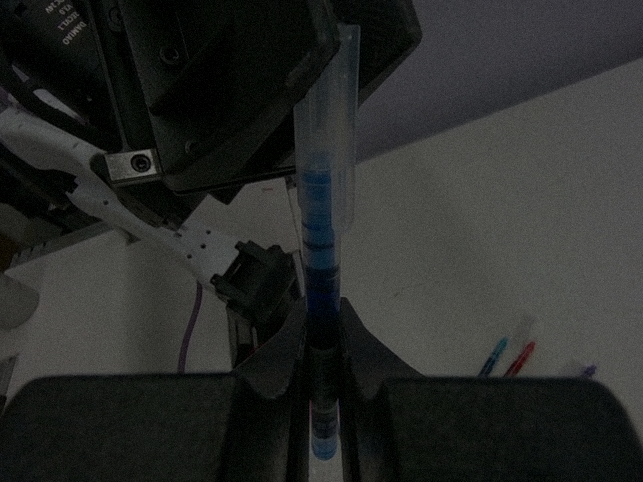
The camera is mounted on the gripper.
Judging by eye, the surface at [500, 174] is 59 cm from the camera.
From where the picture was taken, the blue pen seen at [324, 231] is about 10 cm away.
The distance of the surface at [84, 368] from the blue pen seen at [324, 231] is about 65 cm.
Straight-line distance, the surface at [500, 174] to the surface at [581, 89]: 22 cm.
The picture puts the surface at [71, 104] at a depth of 19 cm.
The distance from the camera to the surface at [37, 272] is 75 cm.
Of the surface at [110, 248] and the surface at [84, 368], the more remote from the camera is the surface at [110, 248].
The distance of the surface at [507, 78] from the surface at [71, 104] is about 68 cm.
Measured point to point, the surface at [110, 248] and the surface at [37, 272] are 16 cm apart.
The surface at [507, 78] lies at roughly 67 cm from the camera.
